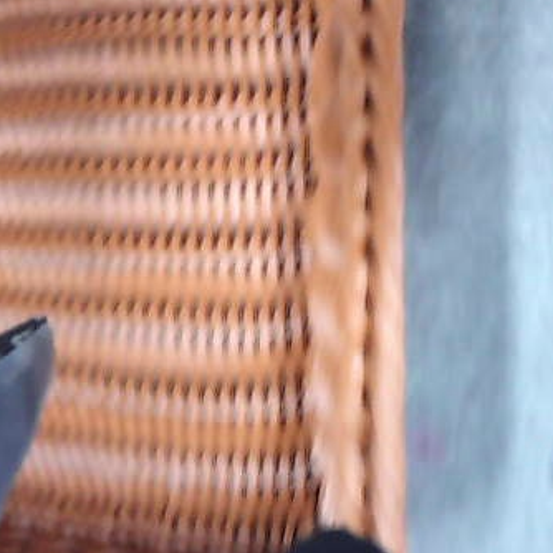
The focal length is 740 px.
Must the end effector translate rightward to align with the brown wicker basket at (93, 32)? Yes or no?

No.

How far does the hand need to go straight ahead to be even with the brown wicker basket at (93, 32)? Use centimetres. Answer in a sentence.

In the pointing direction, the distance still to close between the jaws and the brown wicker basket at (93, 32) is 12.1 centimetres.

